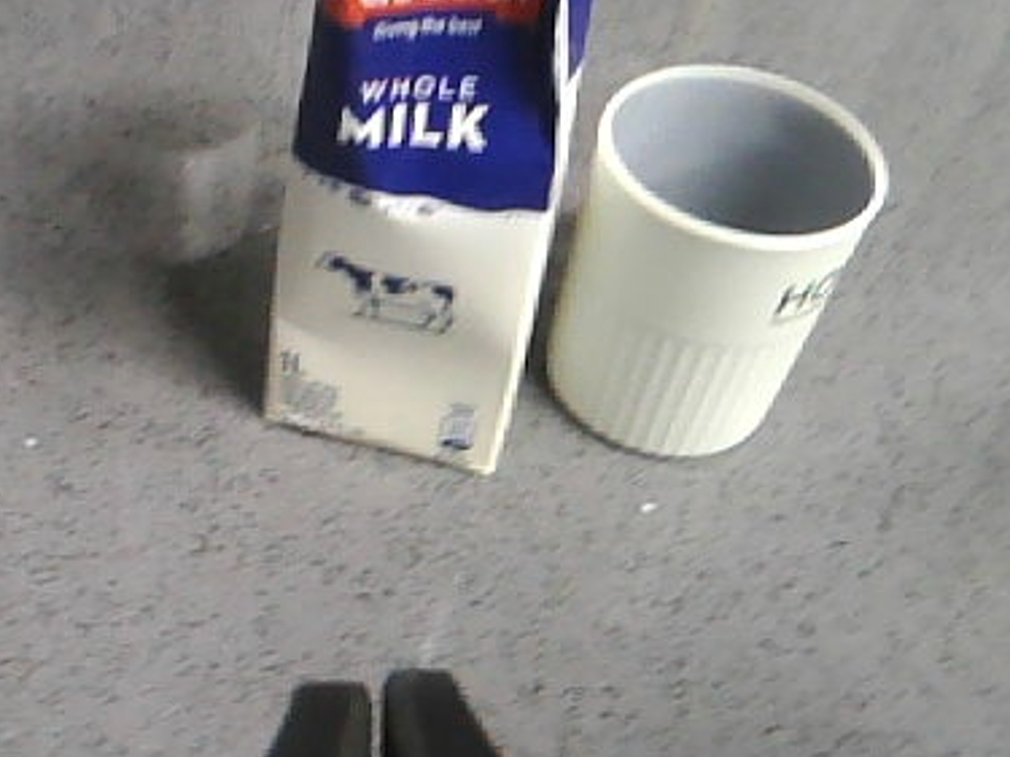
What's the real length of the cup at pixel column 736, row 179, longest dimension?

It measures roughly 11.9 cm.

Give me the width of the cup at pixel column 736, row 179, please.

About 7.5 cm across.

